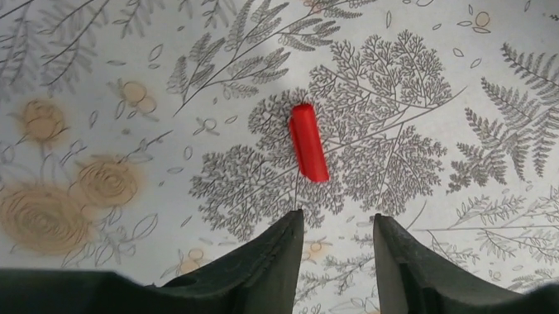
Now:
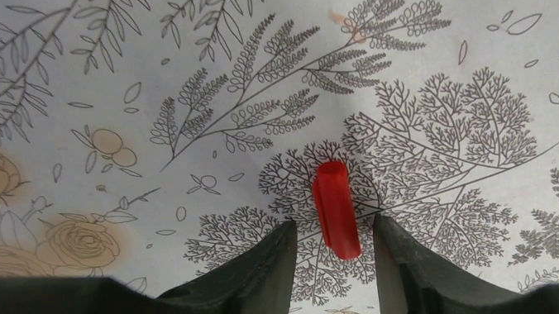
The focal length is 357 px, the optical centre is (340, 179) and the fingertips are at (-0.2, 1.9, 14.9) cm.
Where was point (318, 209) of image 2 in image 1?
[294, 146]
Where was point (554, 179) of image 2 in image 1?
[468, 117]
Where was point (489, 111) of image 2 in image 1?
[412, 62]
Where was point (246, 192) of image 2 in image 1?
[239, 133]
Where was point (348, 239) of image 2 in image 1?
[320, 172]
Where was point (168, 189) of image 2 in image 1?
[178, 131]
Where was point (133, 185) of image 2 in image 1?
[151, 128]
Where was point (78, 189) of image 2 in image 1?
[108, 133]
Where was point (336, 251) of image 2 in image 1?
[310, 183]
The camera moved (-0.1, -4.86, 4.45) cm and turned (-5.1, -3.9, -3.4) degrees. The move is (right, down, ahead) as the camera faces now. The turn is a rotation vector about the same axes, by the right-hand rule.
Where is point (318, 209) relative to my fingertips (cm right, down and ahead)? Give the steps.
Same point in image 1: (294, 146)
Lens distortion: small
With the camera's turn undone = (294, 146) rotated by (5.1, 3.9, 3.4) degrees = (321, 112)
Disparity in y = 112 − 209 = -97 px
Pixels from centre = 112 − 179 = -67 px
Depth = (focal length × move down − pixels from centre × move ahead) / disparity = (357 × (-4.86) − (-67) × 4.45) / (-97) = (-1735.02 − (-298.15)) / (-97) = -1436.87 / (-97) = 14.8 cm
Right of the camera = (x − centre x) × depth / focal length = (318 − 340) × 14.8 / 357 = -0.9 cm
Down from the camera = (y − centre y) × depth / focal length = (209 − 179) × 14.8 / 357 = 1.2 cm
Offset = (right, down, depth) − fingertips = (-0.9, 1.2, 14.8) − (-0.2, 1.9, 14.9) = (-0.7, -0.7, -0.1) cm
Would closing now pinch that exact spot? yes
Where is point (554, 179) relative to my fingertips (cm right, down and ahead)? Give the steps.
Same point in image 1: (468, 117)
Lens distortion: small
With the camera's turn undone = (468, 117) rotated by (5.1, 3.9, 3.4) degrees = (504, 90)
Disparity in y = 90 − 179 = -89 px
Pixels from centre = 90 − 179 = -89 px
Depth = (focal length × move down − pixels from centre × move ahead) / disparity = (357 × (-4.86) − (-89) × 4.45) / (-89) = (-1735.02 − (-396.05)) / (-89) = -1338.97 / (-89) = 15.0 cm
Right of the camera = (x − centre x) × depth / focal length = (554 − 340) × 15.0 / 357 = 9.0 cm
Down from the camera = (y − centre y) × depth / focal length = (179 − 179) × 15.0 / 357 = 0.0 cm
Offset = (right, down, depth) − fingertips = (9.0, 0.0, 15.0) − (-0.2, 1.9, 14.9) = (9.2, -1.9, 0.1) cm
Would closing now pinch that exact spot? no
